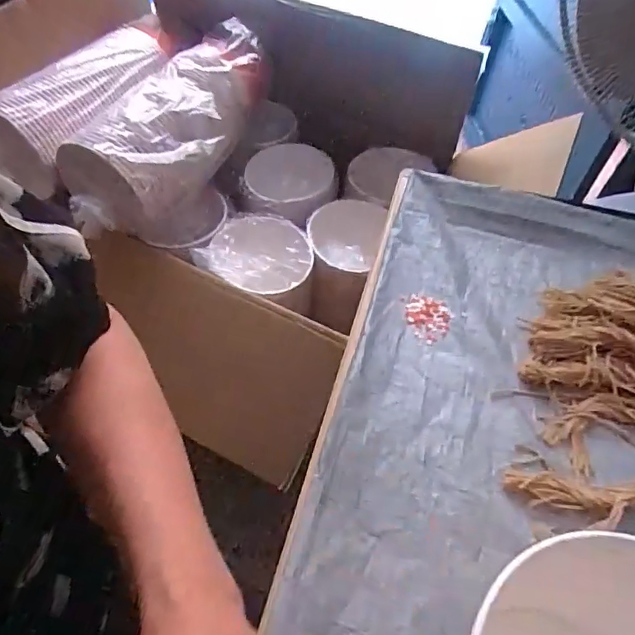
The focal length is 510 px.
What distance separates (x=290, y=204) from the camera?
87.9 centimetres

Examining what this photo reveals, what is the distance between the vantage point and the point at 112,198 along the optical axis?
0.711m

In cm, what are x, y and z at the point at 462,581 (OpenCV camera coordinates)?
(10.0, 18.0, 38.6)

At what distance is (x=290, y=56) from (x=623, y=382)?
82.9 centimetres

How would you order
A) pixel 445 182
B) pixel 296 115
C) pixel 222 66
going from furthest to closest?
pixel 296 115 > pixel 222 66 > pixel 445 182

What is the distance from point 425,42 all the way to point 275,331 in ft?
1.797

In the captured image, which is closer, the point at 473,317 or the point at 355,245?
the point at 473,317

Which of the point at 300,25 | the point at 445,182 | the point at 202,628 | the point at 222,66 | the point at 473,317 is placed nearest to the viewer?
the point at 202,628

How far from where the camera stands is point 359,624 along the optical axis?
0.374 meters

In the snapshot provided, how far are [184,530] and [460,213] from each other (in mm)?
452

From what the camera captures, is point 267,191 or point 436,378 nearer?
point 436,378

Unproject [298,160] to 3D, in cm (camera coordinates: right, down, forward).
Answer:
(-3.5, -29.8, 93.9)

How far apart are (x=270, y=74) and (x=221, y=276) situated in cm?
53.5

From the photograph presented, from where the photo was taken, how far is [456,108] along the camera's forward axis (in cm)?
99.6

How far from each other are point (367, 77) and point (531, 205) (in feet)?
1.779

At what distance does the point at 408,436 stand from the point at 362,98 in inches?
31.95

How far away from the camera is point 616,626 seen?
32.1cm

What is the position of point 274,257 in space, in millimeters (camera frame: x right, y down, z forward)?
(-70, -100, 813)

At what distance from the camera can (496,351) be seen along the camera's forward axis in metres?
0.497

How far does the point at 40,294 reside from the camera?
27.7 centimetres

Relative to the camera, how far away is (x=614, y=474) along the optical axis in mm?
430

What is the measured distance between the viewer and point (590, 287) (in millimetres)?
518

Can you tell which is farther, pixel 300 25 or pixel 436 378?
pixel 300 25
